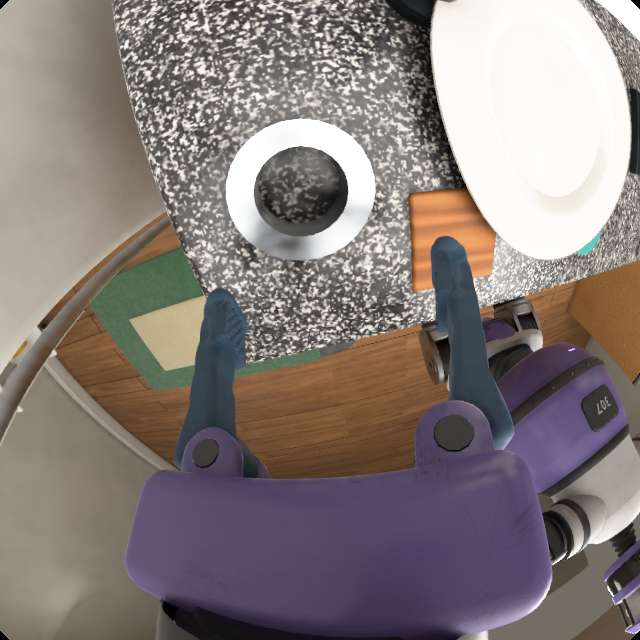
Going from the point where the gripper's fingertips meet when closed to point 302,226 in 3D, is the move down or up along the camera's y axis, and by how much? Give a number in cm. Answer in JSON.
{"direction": "up", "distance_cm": 3.7}

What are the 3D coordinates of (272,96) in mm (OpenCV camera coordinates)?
(-26, -122, 110)

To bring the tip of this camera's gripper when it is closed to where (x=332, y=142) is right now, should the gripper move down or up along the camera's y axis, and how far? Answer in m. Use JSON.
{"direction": "up", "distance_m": 0.066}

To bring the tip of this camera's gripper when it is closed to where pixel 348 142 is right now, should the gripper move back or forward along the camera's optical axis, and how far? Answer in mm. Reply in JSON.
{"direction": "back", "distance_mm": 24}

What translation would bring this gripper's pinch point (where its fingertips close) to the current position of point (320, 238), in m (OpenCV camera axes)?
(-0.005, -0.025, 0.005)

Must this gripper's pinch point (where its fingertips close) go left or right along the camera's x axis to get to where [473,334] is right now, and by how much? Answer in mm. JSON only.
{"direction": "right", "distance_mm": 41}

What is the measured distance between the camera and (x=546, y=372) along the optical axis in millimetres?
428

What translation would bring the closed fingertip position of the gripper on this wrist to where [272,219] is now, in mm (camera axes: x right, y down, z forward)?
(-33, -39, 10)

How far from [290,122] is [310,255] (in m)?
0.07

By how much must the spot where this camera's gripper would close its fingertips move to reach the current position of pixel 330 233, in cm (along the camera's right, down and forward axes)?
(0.0, -2.8, 0.4)

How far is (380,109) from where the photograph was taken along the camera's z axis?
119 mm

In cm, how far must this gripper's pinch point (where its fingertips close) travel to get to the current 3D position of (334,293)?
5.8

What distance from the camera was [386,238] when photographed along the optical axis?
171mm

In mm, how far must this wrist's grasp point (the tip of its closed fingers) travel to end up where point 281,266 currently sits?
54

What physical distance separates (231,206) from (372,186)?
7.3 cm

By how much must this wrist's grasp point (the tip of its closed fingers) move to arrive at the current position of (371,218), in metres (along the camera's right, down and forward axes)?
(0.027, -0.046, 0.027)

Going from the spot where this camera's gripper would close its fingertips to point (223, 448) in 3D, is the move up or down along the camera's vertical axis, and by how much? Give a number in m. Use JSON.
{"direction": "down", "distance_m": 0.053}

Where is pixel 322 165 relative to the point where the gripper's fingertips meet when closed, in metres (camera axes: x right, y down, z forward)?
(-0.004, -0.071, 0.004)

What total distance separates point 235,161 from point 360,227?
74 millimetres

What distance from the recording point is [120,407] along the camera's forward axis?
163.3 centimetres
